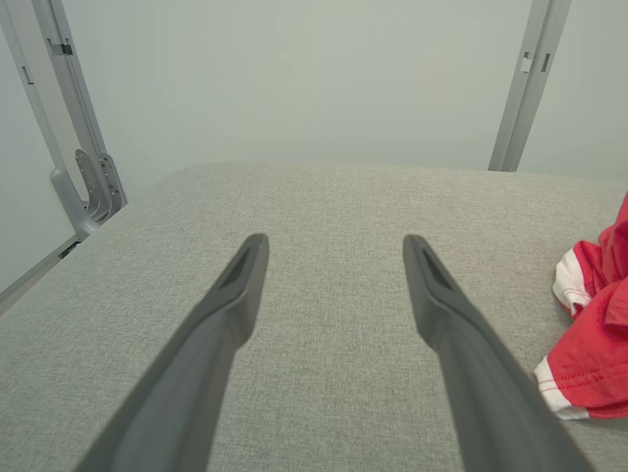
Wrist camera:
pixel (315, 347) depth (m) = 0.22
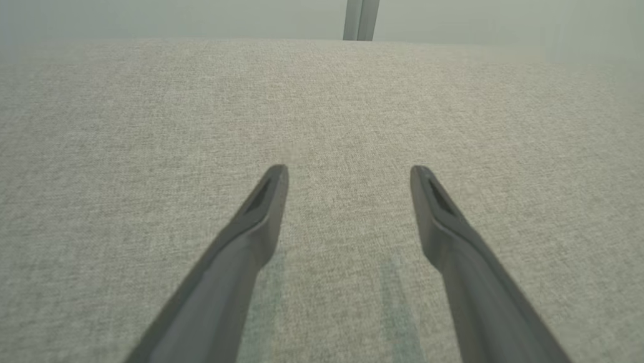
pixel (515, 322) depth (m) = 0.06
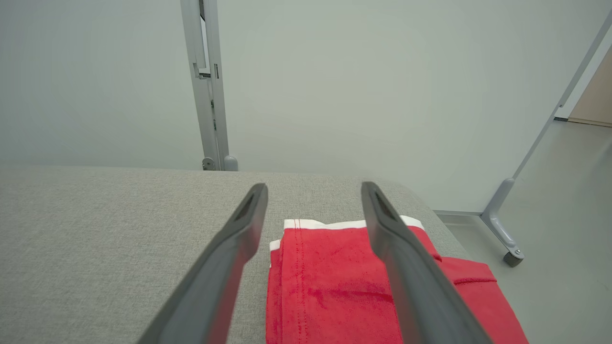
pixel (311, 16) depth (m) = 0.50
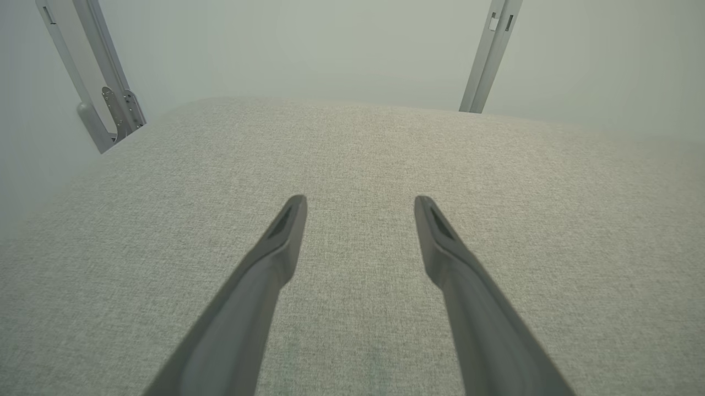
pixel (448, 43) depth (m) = 0.66
